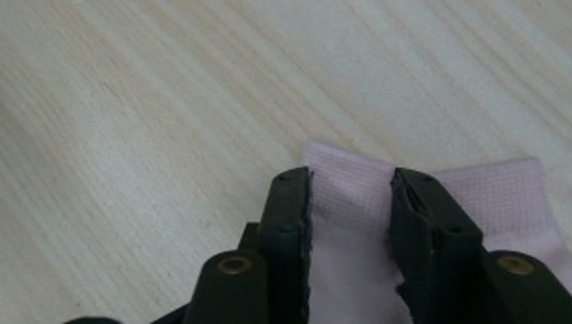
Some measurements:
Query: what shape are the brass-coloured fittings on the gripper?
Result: They look round.
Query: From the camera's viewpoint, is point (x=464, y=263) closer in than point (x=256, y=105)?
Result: yep
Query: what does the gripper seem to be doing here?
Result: grasping a pink fabric item
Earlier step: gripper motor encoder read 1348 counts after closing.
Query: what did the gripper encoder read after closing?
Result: It read 1348 counts.
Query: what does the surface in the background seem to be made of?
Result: wood or wood-look laminate
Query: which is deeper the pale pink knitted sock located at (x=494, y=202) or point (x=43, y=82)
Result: Measured from the camera, the farther of the pale pink knitted sock located at (x=494, y=202) and point (x=43, y=82) is point (x=43, y=82).
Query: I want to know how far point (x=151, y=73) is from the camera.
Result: The range from the camera to point (x=151, y=73) is 4.9 inches.
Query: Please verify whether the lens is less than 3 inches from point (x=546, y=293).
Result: yep
